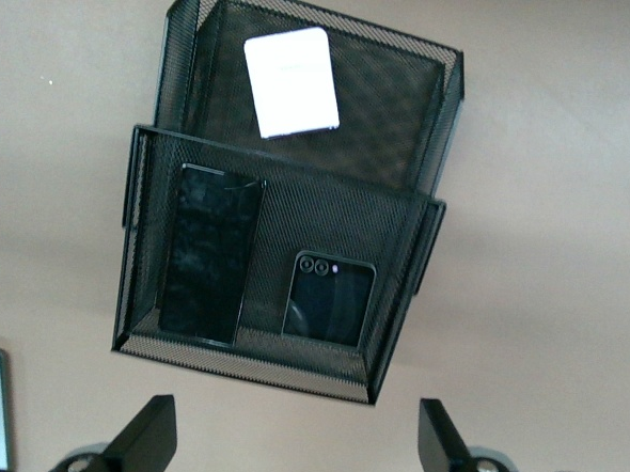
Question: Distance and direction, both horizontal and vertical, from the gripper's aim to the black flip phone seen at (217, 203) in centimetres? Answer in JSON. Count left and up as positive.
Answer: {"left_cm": 7.9, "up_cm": 8.4}

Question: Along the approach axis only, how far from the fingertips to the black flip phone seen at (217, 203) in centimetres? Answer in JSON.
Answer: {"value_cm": 18.8}

